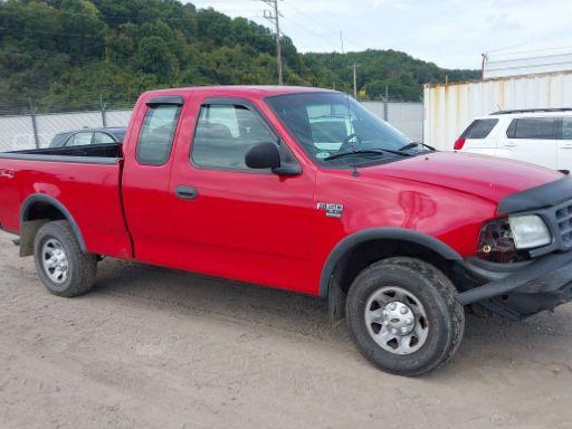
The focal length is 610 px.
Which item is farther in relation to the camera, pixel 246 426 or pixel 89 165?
pixel 89 165

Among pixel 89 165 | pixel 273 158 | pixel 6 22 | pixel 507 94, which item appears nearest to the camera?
pixel 273 158

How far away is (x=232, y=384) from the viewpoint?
404 centimetres

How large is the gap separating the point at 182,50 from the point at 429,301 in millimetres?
45950

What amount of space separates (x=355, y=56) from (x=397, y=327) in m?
53.4

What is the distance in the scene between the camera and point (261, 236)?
14.6 ft

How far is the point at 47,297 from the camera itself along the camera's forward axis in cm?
612

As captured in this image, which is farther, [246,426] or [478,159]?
[478,159]

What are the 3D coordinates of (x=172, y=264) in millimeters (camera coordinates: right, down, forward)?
(-939, 413, 5115)

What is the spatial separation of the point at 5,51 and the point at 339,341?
4898 cm

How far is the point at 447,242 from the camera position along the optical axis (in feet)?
12.1

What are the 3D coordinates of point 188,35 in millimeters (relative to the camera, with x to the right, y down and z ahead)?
(-8184, -15027, 52057)

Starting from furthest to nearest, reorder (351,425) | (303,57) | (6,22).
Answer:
(303,57) → (6,22) → (351,425)

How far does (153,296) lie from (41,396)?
2.09 metres

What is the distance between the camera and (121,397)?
394 cm

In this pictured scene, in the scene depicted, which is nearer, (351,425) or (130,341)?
(351,425)

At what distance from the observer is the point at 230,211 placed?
457 cm

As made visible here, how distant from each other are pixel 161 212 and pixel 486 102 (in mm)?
12189

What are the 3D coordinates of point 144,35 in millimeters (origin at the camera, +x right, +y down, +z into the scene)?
(-10867, -13796, 47887)

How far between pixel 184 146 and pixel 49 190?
1.76 metres

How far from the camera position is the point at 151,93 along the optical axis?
5.38 meters

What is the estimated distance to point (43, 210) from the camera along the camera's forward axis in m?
6.32

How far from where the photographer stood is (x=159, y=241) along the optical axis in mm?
5149
